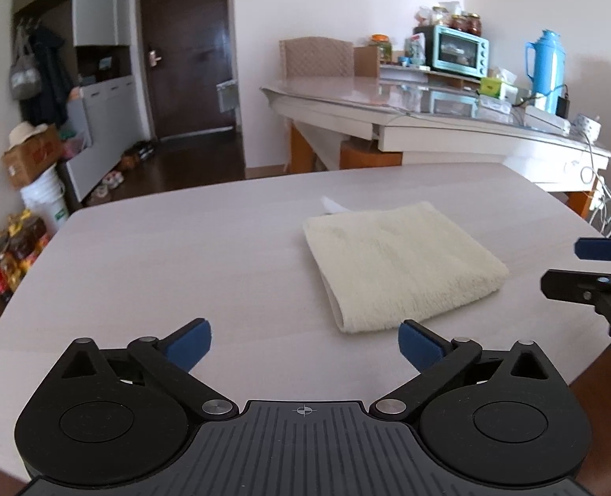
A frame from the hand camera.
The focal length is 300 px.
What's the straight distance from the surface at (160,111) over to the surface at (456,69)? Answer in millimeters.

That's roughly 3146 millimeters.

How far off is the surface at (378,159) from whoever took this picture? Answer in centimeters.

Roughly 44.2 centimeters from the viewpoint.

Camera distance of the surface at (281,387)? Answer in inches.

I'd say 6.4 inches.

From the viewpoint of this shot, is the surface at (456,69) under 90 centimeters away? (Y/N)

N

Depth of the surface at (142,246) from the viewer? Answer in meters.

About 0.283 meters.

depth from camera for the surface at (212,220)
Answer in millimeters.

It's 321 millimeters away.

